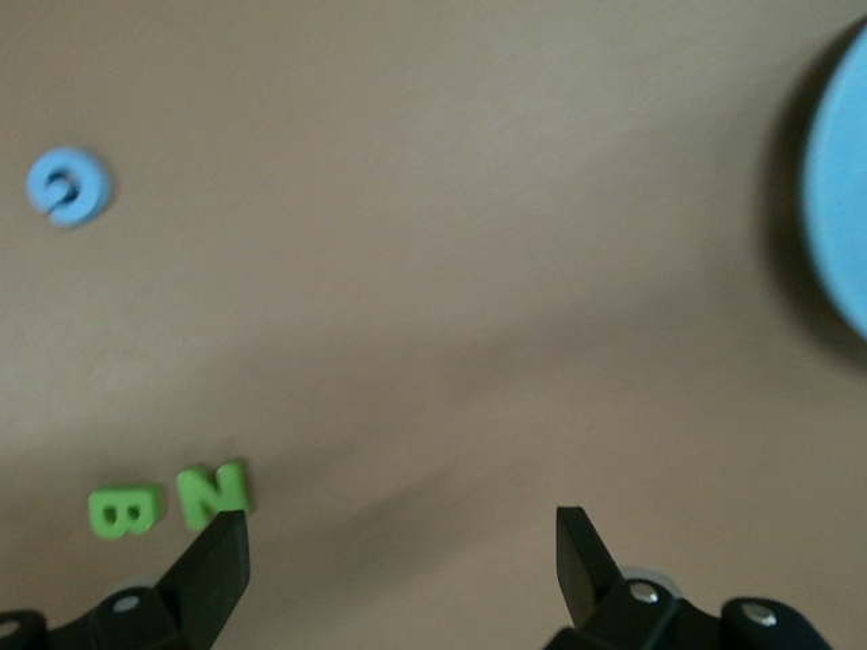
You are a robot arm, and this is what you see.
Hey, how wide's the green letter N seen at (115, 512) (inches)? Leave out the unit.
1.0
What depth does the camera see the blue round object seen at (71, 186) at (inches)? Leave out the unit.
9.5
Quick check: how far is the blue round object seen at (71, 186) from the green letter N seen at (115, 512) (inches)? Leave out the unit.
6.4
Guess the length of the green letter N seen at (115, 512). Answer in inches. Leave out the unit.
1.4
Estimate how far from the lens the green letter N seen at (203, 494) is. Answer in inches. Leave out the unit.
10.3
